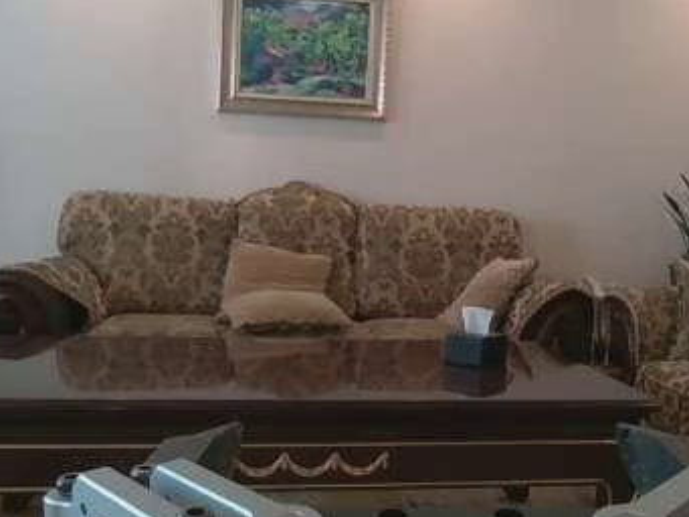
Q: How much extra distance from the camera does point (568, 237) have compared with the table at (259, 400)? (in cm)
A: Approximately 228 centimetres.
Q: How much extra distance from the camera does point (568, 106) have compared with point (134, 382)? (in cm)
A: Approximately 210 centimetres.
Q: i need the depth for point (184, 289)
(in cm)
A: Approximately 349 centimetres.
Q: How distant is point (568, 237) from the table at (259, 400)? (in cm)
A: Approximately 267 centimetres.
Q: Kindly provide the distance between point (134, 382) and point (120, 305). (in cm)
A: Approximately 167 centimetres.
Q: what is distance between point (184, 289) and point (568, 106)
(in cm)
A: Approximately 210 centimetres.
